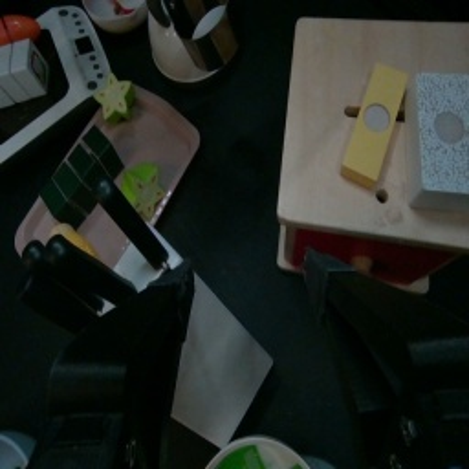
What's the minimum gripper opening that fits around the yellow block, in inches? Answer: About 0.9 inches.
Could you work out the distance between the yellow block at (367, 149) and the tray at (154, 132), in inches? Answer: About 10.5 inches.
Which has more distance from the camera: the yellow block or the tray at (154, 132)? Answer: The tray.
